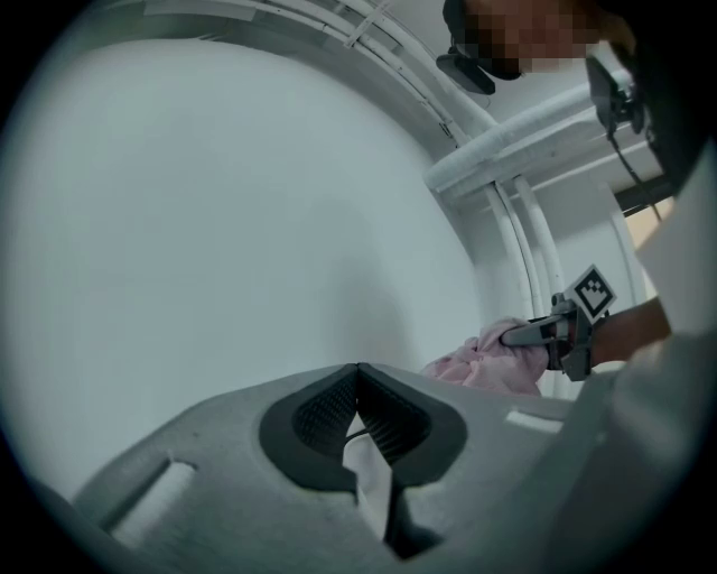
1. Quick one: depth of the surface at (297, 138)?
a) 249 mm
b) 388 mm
b
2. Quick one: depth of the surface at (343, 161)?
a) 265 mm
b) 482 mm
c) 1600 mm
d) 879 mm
b
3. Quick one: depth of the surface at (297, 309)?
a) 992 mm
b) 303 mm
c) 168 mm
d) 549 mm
b
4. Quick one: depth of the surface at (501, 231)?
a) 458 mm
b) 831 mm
b
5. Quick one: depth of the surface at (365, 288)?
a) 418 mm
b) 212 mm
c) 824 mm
a
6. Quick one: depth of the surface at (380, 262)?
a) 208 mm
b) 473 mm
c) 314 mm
b
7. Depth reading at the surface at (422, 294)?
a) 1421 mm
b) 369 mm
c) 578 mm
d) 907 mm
c
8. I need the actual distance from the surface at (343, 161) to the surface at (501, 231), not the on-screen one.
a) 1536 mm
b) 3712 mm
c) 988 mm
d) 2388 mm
c
